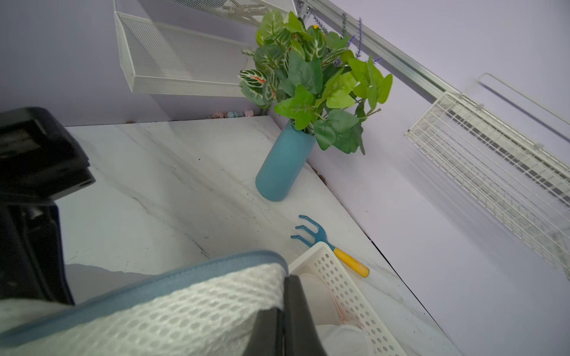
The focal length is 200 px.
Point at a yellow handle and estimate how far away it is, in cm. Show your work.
Location: (355, 265)
Endpoints: (333, 250), (368, 274)
Span in the image = sqrt((368 - 333)^2 + (274 - 250)^2) = 42 px
Physical span: about 10.1 cm
Distance = focal length * physical span / span in the image = 200 * 10.1 / 42 = 48.1 cm
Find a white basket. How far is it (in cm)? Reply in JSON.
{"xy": [177, 61], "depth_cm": 49.3}
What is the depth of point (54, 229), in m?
0.118
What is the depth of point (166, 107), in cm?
60.0
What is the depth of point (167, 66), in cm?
48.8
